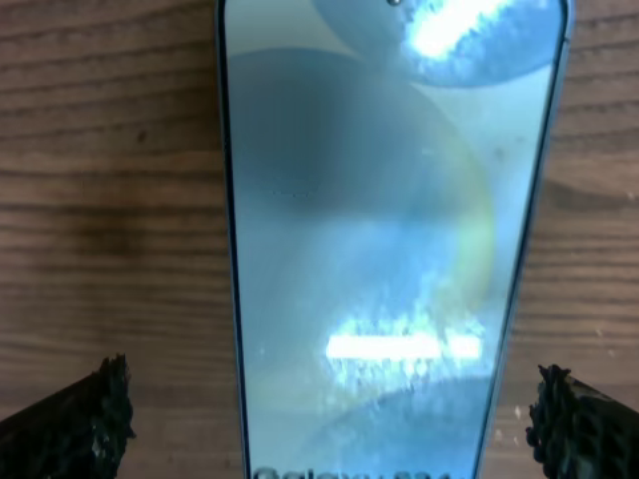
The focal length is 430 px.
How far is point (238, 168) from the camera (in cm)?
10.2
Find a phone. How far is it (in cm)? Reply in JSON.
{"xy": [392, 93], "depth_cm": 9.6}
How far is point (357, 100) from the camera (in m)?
0.096
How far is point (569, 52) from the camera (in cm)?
10.1
